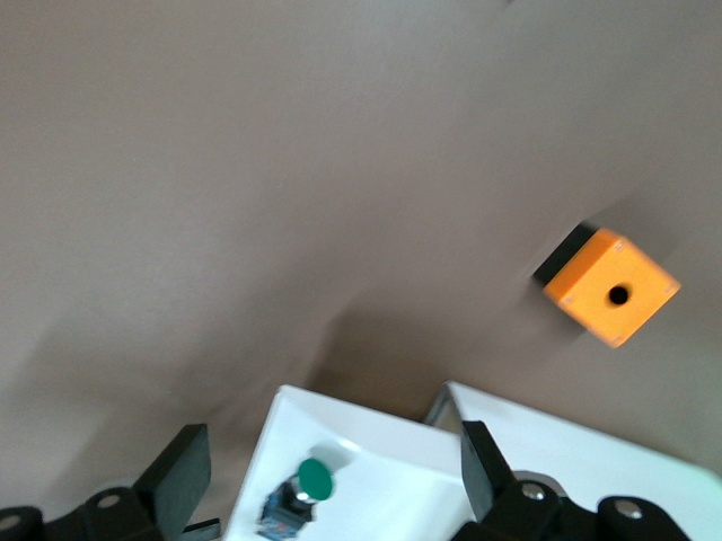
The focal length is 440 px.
Best lateral move for the gripper to line up with the green button: left.
For it to be horizontally centred in the picture, the orange box at x=598, y=276 would have to travel to the left.
Looking at the image, the orange box at x=598, y=276 is positioned relative to the green button in this vertical direction: up.
